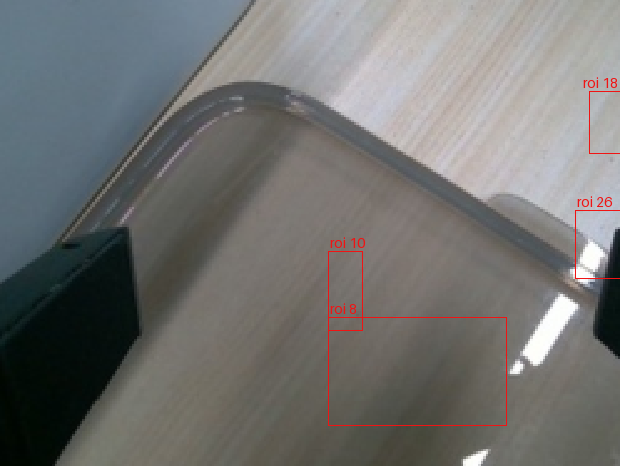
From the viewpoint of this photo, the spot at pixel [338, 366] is 13.4cm away.
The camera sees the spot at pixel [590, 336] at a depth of 13.0cm.
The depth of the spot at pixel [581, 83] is 15.3cm.
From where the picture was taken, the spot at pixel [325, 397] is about 13.2cm away.
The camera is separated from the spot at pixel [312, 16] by 16.7cm.
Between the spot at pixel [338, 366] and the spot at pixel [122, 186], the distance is 8.7cm.
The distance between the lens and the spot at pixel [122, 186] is 15.1cm.
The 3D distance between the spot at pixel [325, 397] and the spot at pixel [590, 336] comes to 7.8cm.
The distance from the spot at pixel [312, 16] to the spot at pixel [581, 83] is 9.4cm.
